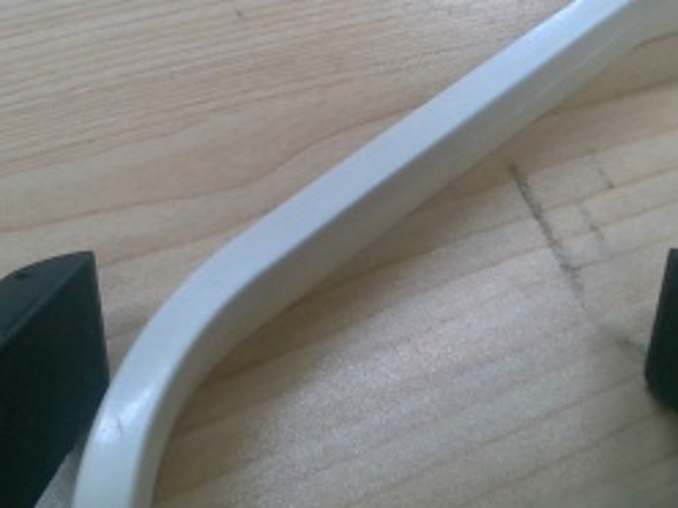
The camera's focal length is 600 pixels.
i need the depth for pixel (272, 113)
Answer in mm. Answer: It's roughly 123 mm from the lens.
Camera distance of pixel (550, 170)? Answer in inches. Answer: The camera is 4.7 in from pixel (550, 170).
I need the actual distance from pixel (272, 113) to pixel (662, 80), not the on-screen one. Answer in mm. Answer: Best guess: 84 mm.
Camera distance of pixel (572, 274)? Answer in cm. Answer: Roughly 10.9 cm from the viewpoint.
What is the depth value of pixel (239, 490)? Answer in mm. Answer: 91 mm or so.
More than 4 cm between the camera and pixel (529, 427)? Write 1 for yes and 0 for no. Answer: 1
